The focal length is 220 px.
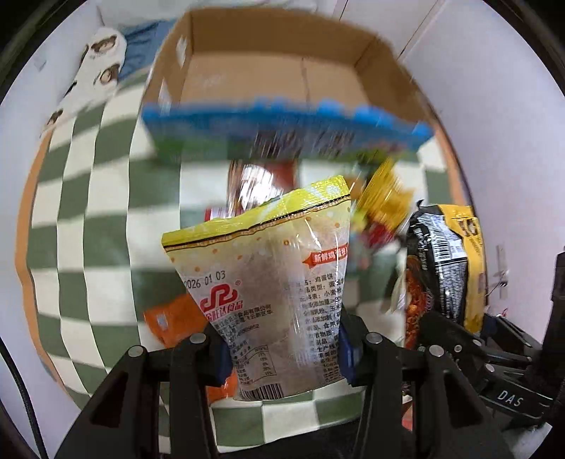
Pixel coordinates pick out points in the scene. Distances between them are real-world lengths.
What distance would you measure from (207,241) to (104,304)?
25.3 cm

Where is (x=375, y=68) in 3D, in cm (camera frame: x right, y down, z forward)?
(16.6, -30.8, 28.1)

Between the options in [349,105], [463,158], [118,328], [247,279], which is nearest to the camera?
[247,279]

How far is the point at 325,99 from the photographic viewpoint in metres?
0.299

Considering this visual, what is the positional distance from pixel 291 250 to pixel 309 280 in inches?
0.57

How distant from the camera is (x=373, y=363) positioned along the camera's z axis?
2.58 inches

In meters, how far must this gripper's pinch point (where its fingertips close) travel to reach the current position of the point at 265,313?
0.046

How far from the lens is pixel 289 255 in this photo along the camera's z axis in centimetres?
8.6

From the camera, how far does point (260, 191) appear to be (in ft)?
0.865

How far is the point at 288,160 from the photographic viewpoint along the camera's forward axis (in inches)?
10.80

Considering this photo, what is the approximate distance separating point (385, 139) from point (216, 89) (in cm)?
25.0

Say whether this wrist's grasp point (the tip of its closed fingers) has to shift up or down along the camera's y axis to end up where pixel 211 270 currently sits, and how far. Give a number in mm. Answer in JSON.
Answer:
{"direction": "up", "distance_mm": 22}

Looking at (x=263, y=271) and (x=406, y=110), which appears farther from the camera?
(x=406, y=110)

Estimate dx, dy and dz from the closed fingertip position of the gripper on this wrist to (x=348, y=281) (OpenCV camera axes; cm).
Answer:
(8.7, 2.5, 15.4)

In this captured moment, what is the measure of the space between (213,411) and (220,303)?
264 millimetres

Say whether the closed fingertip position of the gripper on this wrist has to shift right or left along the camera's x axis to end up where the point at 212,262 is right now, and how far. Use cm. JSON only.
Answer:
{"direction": "left", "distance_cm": 2.8}

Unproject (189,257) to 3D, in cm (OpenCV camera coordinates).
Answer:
(-3.7, 0.8, 8.0)

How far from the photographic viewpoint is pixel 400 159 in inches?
12.58

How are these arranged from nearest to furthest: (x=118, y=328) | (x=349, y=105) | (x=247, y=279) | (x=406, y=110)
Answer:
1. (x=247, y=279)
2. (x=118, y=328)
3. (x=406, y=110)
4. (x=349, y=105)

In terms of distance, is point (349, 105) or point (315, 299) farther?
point (349, 105)

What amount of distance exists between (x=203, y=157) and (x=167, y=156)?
0.044 meters

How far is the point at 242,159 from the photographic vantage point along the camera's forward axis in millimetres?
257

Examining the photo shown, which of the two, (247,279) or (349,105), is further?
(349,105)

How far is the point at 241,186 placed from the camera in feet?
0.849

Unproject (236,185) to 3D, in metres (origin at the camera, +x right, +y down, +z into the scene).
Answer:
(-0.058, -0.063, 0.258)

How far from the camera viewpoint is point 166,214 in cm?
23.4

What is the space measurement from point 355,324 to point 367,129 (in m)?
0.207
